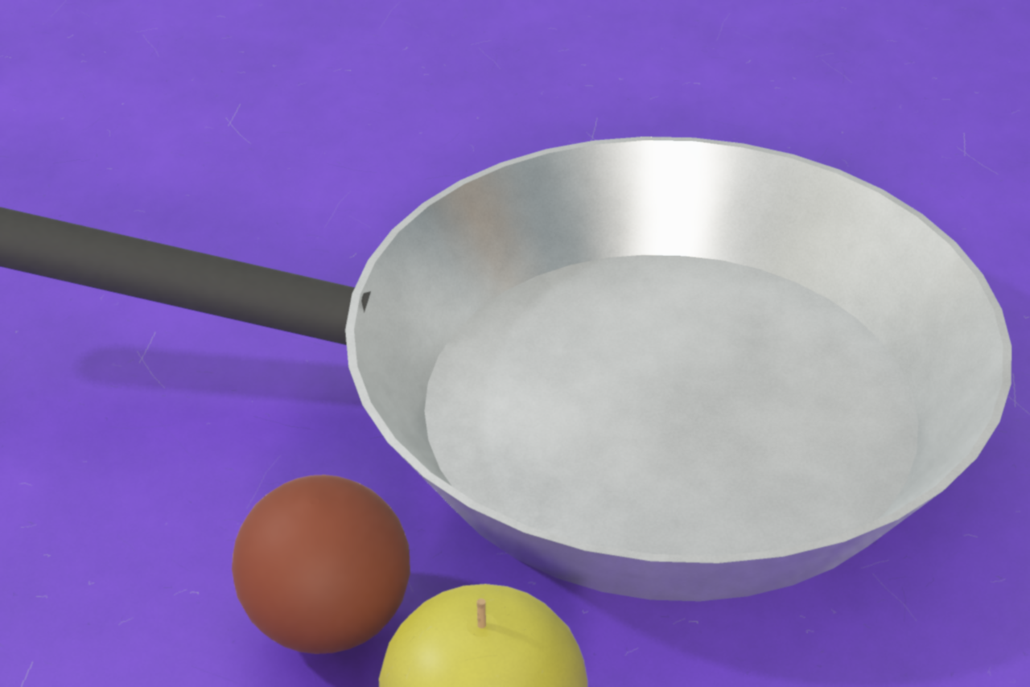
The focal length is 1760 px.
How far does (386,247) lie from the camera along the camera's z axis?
675 millimetres

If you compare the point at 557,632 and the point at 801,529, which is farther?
the point at 801,529

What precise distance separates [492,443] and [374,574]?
0.113 m

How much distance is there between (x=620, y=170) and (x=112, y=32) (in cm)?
30.5

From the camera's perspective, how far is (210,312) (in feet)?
2.150

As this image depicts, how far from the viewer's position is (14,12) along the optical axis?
2.967 feet

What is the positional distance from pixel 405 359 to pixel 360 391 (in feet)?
0.190

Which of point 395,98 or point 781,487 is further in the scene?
point 395,98

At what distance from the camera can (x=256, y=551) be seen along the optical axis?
1.804 feet

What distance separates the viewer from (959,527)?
62.2 centimetres

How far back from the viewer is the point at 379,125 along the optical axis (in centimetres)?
82.2

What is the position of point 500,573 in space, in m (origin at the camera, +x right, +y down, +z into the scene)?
(-0.005, 0.079, 0.607)

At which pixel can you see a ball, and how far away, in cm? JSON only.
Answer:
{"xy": [321, 564], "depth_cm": 54.3}

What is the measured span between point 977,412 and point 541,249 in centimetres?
19.8

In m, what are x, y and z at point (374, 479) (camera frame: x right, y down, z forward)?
(-0.051, 0.050, 0.642)

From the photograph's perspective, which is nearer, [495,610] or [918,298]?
[495,610]

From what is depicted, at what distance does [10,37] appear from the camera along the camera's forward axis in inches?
34.85

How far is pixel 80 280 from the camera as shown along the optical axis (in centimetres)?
65.3
